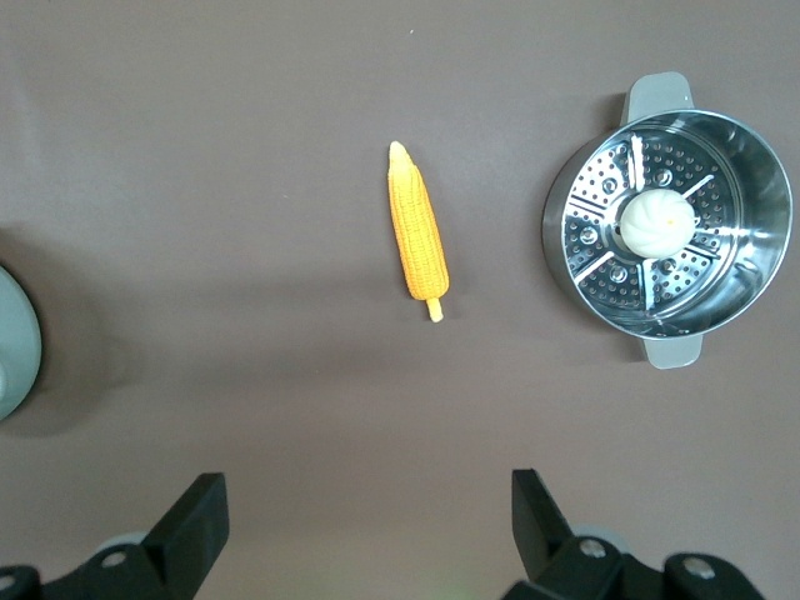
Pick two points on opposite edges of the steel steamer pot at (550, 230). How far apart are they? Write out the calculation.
True size ~ 25.1 cm
Opposite edges: (582, 145), (758, 297)
Size in pixels = sqrt((758 - 582)**2 + (297 - 145)**2) = 233 px
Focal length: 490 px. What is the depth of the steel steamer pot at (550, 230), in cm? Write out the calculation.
Distance from the camera = focal length * true size / size in pixels = 490 * 25.1 / 233 = 52.8 cm
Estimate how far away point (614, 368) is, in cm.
60.1
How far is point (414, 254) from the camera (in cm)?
54.5
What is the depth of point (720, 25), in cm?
52.6
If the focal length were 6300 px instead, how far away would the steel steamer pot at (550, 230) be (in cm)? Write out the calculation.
Distance from the camera = focal length * true size / size in pixels = 6300 * 25.1 / 233 = 678.7 cm
